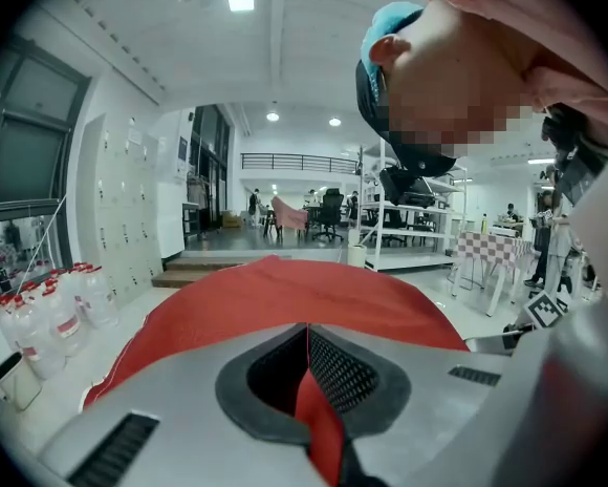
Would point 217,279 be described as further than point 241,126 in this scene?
No

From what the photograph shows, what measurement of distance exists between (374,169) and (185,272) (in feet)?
9.721

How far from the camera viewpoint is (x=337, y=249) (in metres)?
2.511

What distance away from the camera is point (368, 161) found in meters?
2.386

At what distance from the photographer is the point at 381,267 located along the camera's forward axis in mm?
2021

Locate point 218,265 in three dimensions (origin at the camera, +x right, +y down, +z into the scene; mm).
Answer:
(-1137, 284, 1977)

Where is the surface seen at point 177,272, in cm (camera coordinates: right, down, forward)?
(-170.0, 38.2, 181.5)

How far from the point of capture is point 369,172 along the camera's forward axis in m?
2.161

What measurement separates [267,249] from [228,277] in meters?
2.148

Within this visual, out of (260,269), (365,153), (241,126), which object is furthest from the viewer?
(241,126)

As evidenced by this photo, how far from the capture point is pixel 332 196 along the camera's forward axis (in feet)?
11.773

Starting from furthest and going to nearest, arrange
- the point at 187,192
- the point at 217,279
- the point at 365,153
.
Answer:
1. the point at 187,192
2. the point at 365,153
3. the point at 217,279

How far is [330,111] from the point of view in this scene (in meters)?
5.468

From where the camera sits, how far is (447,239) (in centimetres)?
272.8

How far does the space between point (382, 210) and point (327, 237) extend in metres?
1.855

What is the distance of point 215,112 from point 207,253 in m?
5.280

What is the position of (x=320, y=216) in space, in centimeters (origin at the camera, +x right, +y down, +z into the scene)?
(36.9, -61.2, 360.1)

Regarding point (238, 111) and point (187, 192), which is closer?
point (187, 192)

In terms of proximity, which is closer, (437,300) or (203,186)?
(437,300)

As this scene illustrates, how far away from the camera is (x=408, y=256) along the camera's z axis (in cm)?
248.6

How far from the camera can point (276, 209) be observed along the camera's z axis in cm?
304.5

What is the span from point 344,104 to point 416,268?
6.312 meters

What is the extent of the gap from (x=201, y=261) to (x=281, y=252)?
1167 millimetres
